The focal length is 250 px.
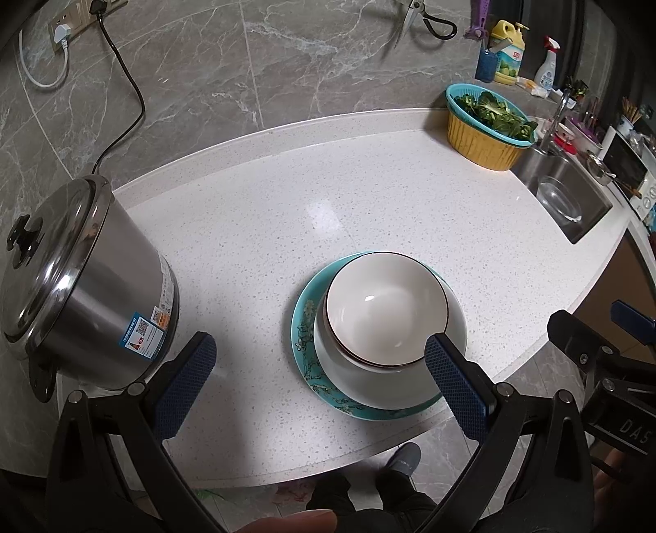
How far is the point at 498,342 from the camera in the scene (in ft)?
0.912

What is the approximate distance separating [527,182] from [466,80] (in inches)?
23.40

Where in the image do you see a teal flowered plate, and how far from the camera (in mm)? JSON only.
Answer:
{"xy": [305, 328], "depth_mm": 258}

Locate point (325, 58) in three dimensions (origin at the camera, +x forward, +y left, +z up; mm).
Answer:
(358, -7, 394)

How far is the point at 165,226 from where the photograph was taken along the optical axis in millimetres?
403

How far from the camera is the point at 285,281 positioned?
336mm

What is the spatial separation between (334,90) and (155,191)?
16.76 inches

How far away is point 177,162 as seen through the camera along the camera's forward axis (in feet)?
1.385

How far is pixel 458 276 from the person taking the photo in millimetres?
330

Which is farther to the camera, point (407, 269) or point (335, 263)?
point (335, 263)

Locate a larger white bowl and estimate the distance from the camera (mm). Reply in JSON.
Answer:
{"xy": [453, 323], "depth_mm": 223}

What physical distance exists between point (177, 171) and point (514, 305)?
65.1 cm

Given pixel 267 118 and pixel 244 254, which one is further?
pixel 267 118

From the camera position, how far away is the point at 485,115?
0.389 m

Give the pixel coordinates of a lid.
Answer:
(49, 263)

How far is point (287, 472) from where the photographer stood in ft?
0.699

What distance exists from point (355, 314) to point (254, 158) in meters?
0.409

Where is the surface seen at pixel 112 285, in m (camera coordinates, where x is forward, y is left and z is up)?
(0.178, 0.192, -0.015)

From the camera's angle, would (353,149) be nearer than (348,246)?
No

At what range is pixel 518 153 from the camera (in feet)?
1.386
